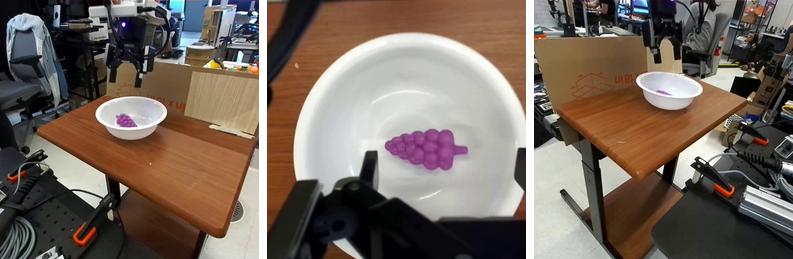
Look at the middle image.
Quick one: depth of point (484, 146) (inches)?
10.8
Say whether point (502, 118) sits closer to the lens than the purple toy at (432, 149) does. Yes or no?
Yes
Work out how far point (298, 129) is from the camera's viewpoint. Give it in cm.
24.8
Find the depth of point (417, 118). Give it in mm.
306
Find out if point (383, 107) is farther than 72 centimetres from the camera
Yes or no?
No
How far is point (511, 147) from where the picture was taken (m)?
0.241
